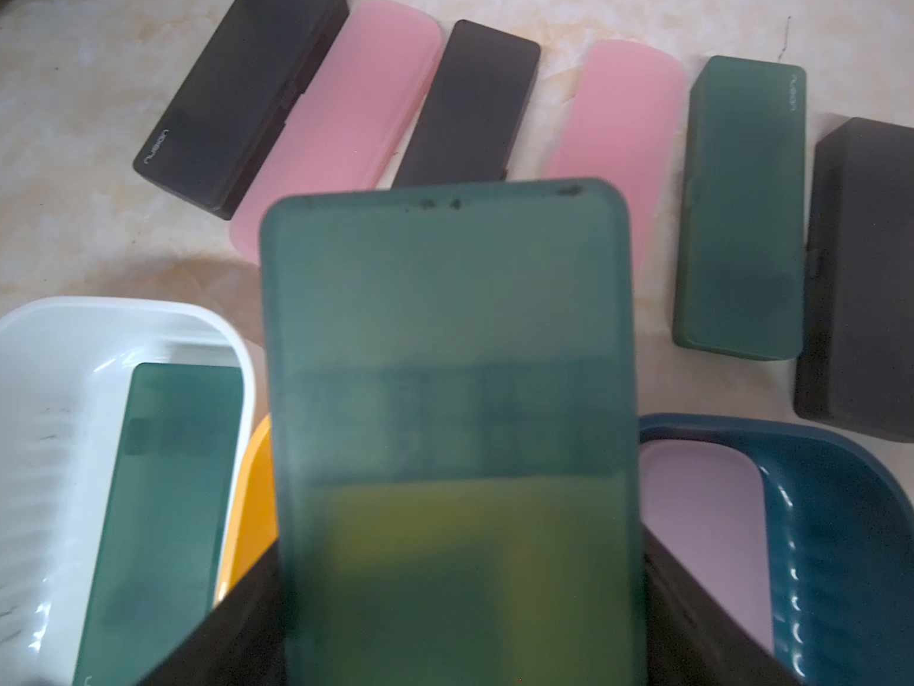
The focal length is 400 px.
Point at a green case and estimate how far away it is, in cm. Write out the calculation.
Position in the image: (737, 310)
Edges: (735, 355), (758, 61)
Apparent size = sqrt((758 - 735)^2 + (355 - 61)^2) = 295 px
True size: about 20.5 cm
Depth = focal length * true size / apparent size = 400 * 20.5 / 295 = 27.8 cm
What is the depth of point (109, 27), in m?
0.350
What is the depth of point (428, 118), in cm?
29.2
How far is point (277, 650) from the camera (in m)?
0.074
